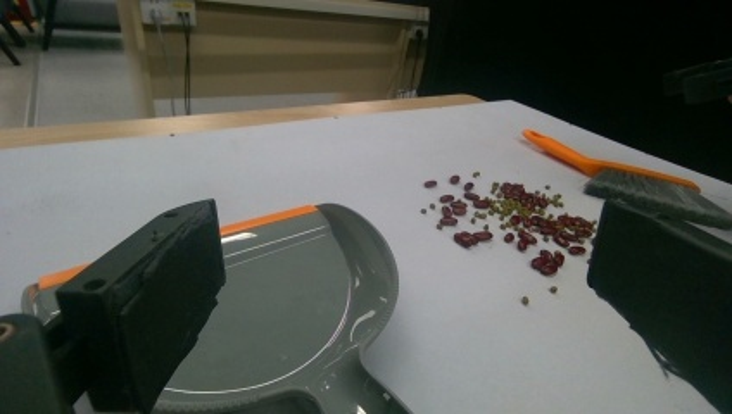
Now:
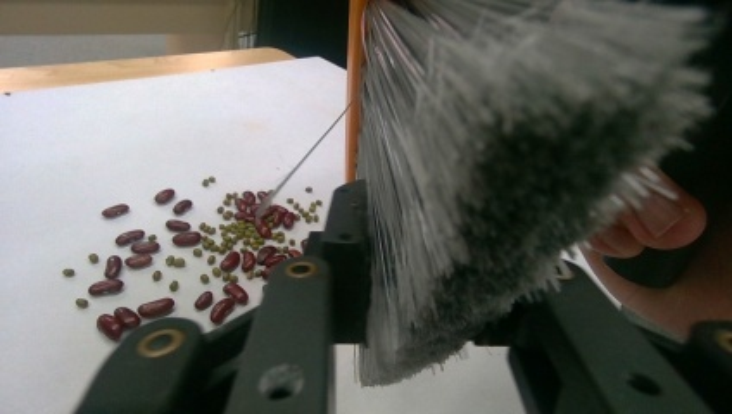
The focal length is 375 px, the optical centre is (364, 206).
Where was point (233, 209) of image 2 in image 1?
[501, 192]
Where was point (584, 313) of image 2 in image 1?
on the gripper
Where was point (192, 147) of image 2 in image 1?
[454, 153]
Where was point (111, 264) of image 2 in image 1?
[446, 210]
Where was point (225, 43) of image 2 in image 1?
[388, 99]
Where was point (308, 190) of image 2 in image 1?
[547, 187]
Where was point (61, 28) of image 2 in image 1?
[277, 88]
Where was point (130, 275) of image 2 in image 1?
[456, 218]
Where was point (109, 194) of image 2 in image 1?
[420, 174]
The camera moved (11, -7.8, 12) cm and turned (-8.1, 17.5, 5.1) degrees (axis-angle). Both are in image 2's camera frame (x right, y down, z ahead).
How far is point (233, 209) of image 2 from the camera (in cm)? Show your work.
Same point in image 1: (501, 192)
Lens distortion: small
Without the rotation = (501, 192) rotated by (8.1, -17.5, -5.1) degrees = (378, 134)
Disparity in x = 378 - 233 = 145 px
Pixels from centre = 378 - 364 = 14 px
Depth = (focal length · move right - pixels from centre · move ahead) / disparity = (375 · 11 - 14 · 12) / 145 = (4125 - 168) / 145 = 3957 / 145 = 27.3 cm
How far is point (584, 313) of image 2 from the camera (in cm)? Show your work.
Same point in image 1: it moves with the camera, so can't triangulate
Estimated depth ≈ 6.4 cm
